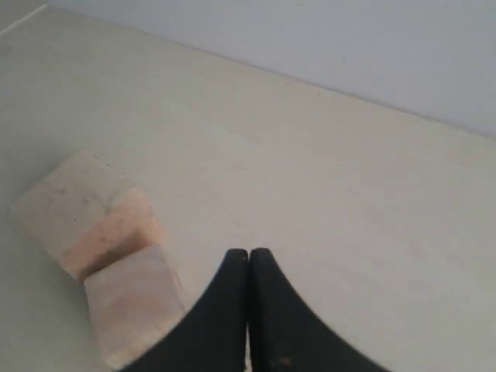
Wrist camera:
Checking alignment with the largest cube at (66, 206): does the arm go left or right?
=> left
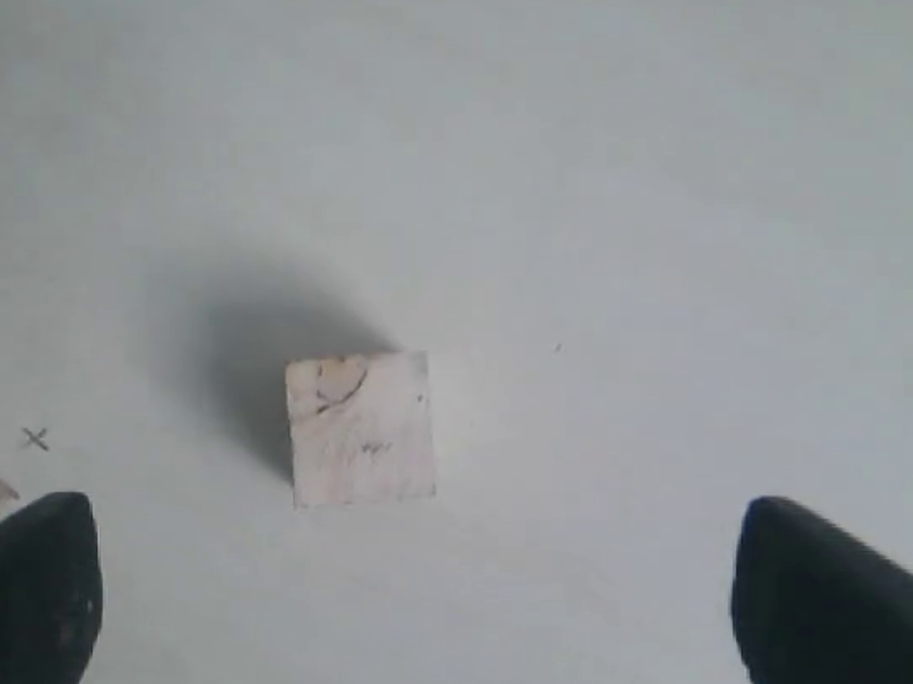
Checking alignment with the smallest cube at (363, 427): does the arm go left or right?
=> left
